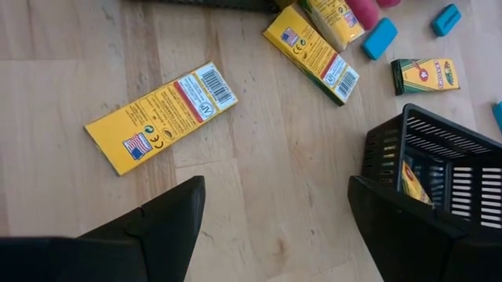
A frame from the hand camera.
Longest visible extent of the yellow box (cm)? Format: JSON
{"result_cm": 9.5}
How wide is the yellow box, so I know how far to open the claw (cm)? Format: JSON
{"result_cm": 3.6}
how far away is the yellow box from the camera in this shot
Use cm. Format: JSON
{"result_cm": 17.3}
